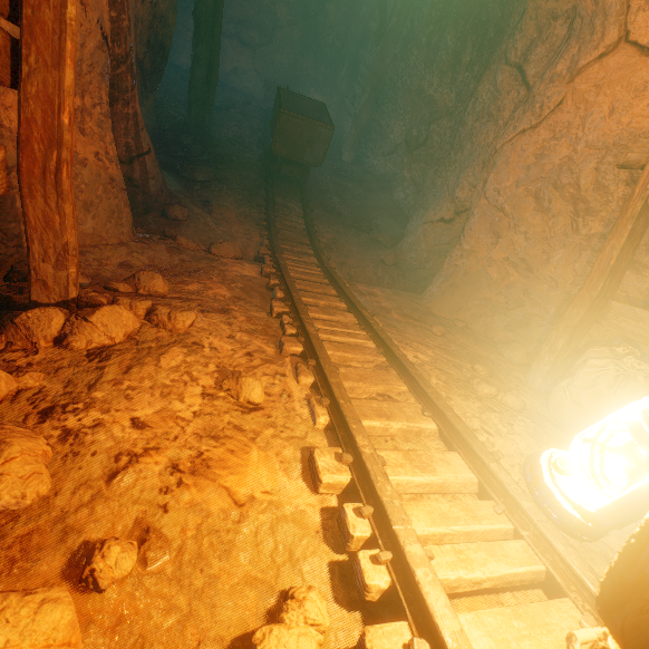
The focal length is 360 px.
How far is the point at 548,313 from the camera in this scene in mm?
4206

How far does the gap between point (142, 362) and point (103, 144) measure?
2.85 meters

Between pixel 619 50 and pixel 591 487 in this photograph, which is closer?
pixel 591 487

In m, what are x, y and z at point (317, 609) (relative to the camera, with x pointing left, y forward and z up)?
(0.02, 1.20, -0.95)

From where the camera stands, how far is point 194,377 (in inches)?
81.5

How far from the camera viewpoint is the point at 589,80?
3.85 metres

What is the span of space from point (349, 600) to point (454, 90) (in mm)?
8025

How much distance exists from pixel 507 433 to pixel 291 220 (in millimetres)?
5231

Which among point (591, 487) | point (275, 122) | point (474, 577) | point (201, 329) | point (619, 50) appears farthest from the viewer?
point (275, 122)

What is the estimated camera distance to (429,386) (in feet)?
8.31

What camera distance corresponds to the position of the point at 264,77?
11505mm

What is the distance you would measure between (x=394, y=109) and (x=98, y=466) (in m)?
10.6

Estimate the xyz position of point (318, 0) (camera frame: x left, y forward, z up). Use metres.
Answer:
(0.18, 10.52, 9.61)

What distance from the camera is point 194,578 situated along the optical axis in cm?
128

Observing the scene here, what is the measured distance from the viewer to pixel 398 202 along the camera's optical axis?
29.1ft

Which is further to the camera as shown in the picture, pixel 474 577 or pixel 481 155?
pixel 481 155

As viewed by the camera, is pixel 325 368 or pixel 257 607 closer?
pixel 257 607

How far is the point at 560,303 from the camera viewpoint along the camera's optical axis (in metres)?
4.09

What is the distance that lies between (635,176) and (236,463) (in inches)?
175

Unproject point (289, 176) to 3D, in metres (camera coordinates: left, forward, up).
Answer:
(0.71, 7.16, 2.97)

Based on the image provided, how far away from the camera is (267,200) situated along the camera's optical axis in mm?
6667

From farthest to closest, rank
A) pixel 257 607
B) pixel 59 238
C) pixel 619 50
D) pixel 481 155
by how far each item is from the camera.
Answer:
pixel 481 155, pixel 619 50, pixel 59 238, pixel 257 607

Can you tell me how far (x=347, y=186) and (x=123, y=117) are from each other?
5.40 m
